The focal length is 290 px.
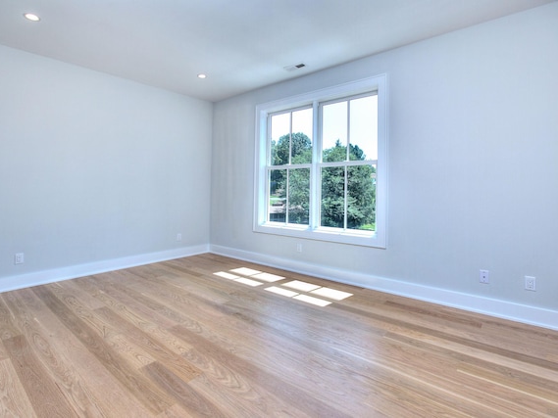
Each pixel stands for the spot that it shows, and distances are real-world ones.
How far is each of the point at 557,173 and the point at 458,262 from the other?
1.07 meters

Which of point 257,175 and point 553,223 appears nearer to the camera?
point 553,223

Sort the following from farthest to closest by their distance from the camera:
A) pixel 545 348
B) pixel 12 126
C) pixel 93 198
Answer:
pixel 93 198
pixel 12 126
pixel 545 348

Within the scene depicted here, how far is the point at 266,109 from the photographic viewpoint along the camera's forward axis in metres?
4.42

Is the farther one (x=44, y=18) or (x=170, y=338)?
(x=44, y=18)

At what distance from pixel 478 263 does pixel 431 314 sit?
660mm

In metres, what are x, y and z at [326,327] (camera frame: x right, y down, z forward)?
(0.39, 0.98, 2.38)

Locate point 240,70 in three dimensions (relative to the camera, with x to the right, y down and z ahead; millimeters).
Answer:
(-506, -1821, 3775)

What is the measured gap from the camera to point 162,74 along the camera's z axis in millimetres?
3900

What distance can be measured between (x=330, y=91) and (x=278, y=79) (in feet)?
2.86

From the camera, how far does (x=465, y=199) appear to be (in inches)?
109

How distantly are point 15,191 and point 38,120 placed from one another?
86 centimetres

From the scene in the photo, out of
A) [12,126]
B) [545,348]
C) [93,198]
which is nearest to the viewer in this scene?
[545,348]

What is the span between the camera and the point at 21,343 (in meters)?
2.05

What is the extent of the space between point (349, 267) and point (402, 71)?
2292 millimetres

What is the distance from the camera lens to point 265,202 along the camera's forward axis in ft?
15.1

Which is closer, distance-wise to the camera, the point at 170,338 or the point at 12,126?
the point at 170,338

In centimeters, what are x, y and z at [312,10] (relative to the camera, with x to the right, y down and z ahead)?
(29, -172, 248)

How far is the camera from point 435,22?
2.65m

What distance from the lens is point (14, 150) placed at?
3.17 metres

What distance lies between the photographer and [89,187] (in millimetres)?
3758

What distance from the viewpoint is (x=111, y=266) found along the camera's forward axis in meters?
3.95

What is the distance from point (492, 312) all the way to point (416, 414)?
1.76 m
